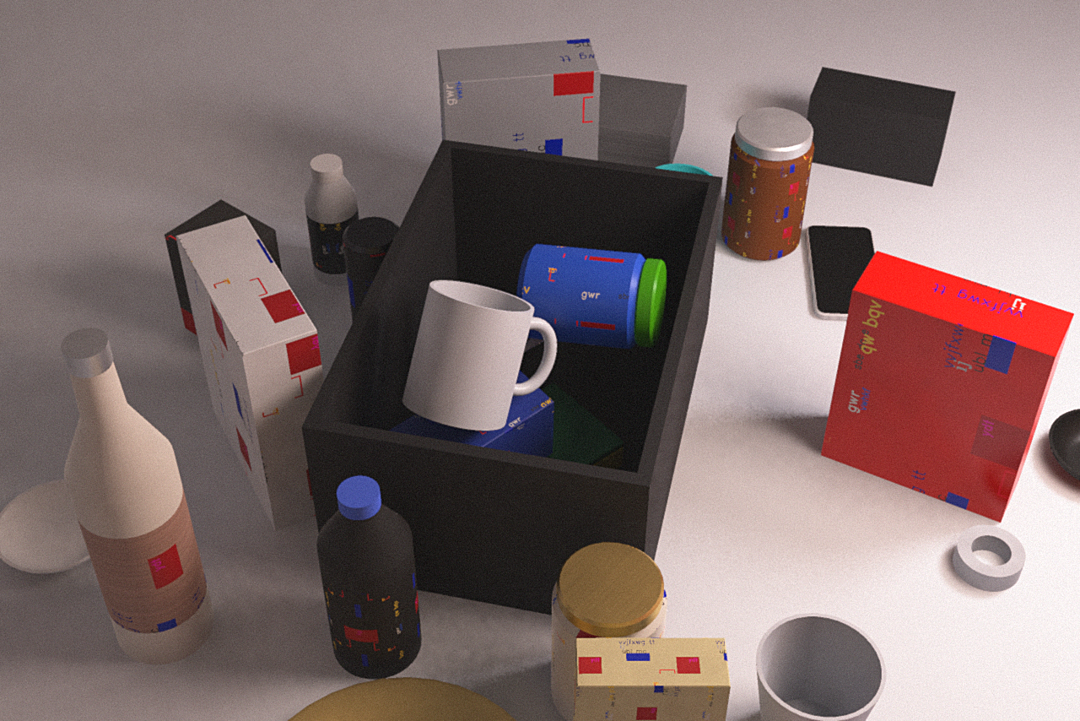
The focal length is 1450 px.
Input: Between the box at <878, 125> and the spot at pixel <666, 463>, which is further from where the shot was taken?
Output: the box at <878, 125>
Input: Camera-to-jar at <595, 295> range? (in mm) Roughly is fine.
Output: 1161 mm
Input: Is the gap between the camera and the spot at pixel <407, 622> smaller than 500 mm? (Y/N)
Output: N
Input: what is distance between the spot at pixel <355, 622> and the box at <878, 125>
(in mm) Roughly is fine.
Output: 820 mm
